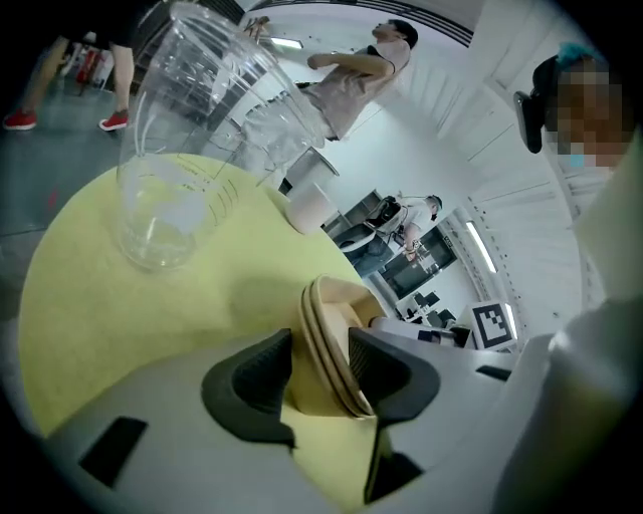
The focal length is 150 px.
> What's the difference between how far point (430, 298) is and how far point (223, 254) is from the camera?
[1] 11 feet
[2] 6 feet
[1] 11 feet
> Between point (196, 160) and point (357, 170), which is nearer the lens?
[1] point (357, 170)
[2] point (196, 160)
[2] point (196, 160)
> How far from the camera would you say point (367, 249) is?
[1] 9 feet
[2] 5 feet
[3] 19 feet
[2] 5 feet
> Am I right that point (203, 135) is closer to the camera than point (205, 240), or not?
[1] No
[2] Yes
[1] No
